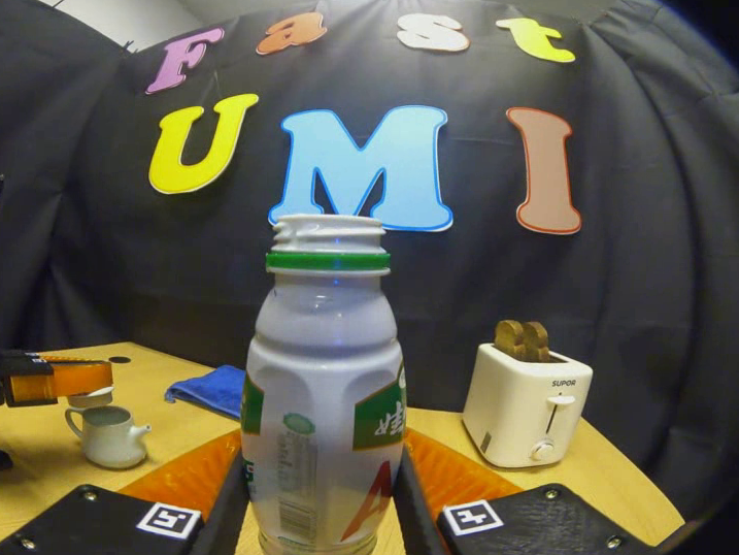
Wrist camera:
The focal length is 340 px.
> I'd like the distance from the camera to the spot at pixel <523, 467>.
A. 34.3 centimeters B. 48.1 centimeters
A
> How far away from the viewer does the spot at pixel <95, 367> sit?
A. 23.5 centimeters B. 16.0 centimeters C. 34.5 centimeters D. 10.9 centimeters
A
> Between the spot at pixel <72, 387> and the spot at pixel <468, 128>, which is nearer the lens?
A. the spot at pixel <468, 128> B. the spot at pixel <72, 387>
B
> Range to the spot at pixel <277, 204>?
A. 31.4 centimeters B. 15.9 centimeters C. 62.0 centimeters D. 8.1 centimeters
C
